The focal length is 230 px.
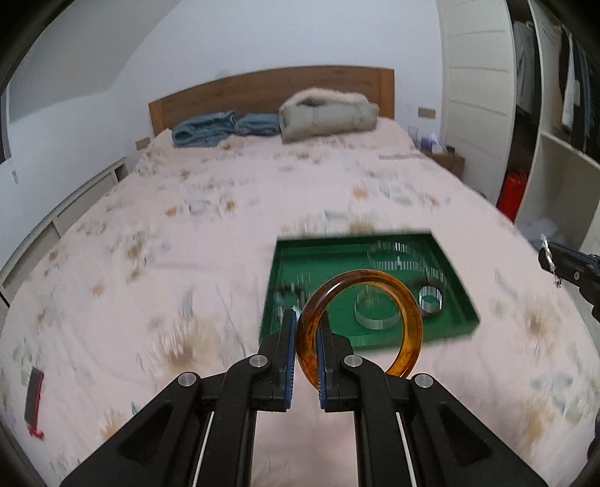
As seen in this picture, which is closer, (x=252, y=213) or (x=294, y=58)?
(x=252, y=213)

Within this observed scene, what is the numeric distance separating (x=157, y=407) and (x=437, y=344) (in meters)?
0.32

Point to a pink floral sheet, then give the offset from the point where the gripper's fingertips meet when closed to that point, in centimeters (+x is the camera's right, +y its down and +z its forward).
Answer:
(188, 225), offset (-30.7, -11.3, 41.7)

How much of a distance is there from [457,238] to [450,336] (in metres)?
0.26

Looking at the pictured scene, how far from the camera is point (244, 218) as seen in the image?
54.4cm

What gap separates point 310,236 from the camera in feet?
1.38

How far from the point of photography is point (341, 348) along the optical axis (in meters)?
0.09

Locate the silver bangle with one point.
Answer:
[550, 260]

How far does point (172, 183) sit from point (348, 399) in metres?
1.06

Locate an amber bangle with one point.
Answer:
(411,311)

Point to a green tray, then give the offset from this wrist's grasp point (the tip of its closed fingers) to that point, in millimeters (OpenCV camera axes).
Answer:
[319, 262], offset (25, -21, 279)

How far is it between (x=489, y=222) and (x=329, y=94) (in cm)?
108.2

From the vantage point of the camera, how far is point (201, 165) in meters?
1.00

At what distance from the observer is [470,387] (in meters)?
0.20

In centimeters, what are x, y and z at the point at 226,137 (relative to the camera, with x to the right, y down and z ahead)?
(-46.9, -69.7, 118.8)

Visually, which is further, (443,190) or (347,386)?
(443,190)

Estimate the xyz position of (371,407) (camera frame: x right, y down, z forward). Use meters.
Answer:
(0.018, 0.042, 0.052)

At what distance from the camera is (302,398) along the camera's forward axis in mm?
230

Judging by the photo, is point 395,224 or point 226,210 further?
point 226,210

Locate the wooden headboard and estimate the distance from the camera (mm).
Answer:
(263, 90), 1282 mm

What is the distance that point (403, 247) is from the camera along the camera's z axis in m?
0.42

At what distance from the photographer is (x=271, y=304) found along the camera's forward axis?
1.076 ft

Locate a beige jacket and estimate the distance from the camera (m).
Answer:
(326,116), 1.032 m
